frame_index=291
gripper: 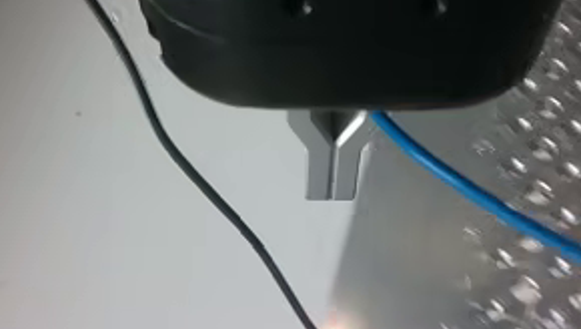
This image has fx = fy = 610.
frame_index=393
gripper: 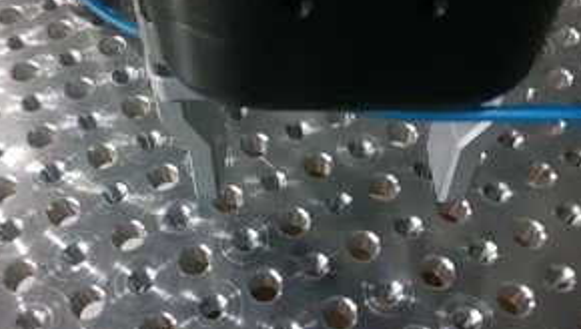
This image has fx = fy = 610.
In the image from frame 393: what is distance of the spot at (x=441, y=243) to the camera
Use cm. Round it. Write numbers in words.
Sixteen centimetres
